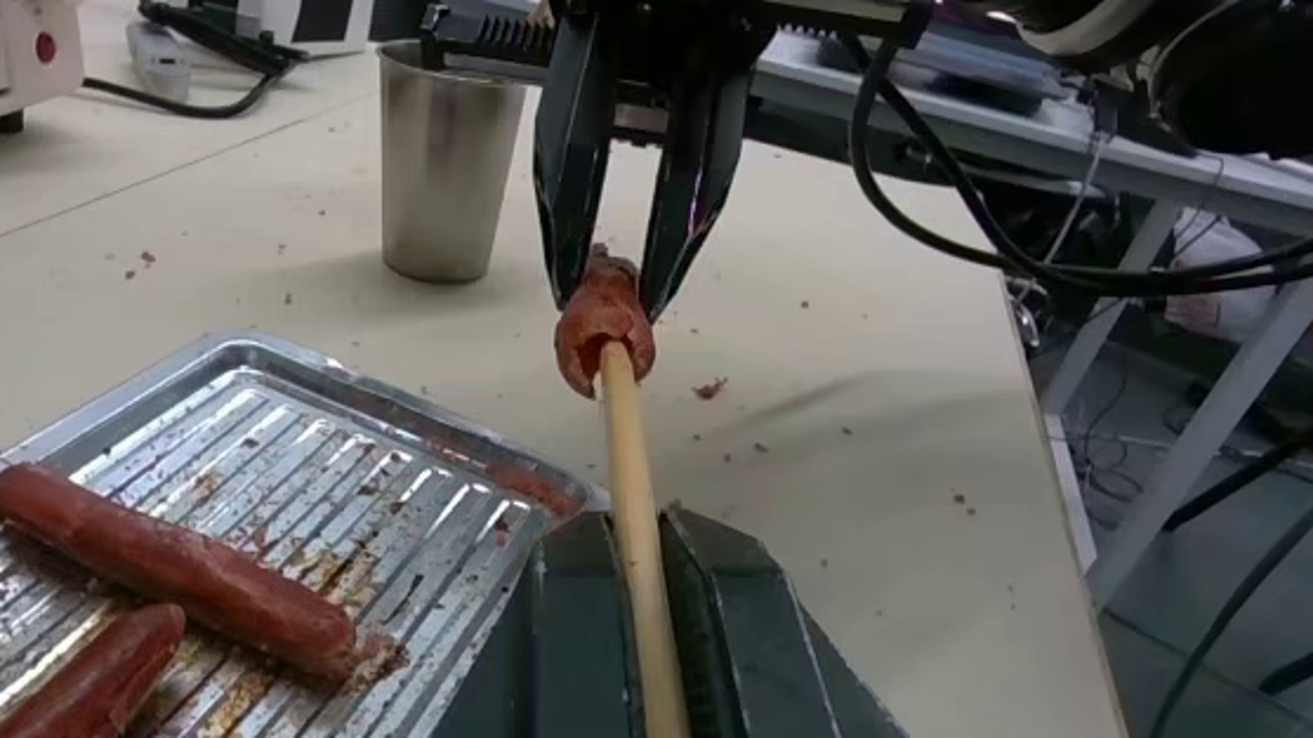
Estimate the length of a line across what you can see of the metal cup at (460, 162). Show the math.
True size ≈ 5.2 cm
Edge pixels: (380, 162), (510, 162)
Apparent size = 510 - 380 = 130 px
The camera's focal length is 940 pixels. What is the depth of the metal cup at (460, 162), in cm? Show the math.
Depth = focal length * true size / apparent size = 940 * 5.2 / 130 = 37.6 cm
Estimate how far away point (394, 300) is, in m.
0.374
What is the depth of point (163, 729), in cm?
18.6
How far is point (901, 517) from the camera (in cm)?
30.5
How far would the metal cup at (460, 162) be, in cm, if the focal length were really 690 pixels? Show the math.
Depth = focal length * true size / apparent size = 690 * 5.2 / 130 = 27.6 cm
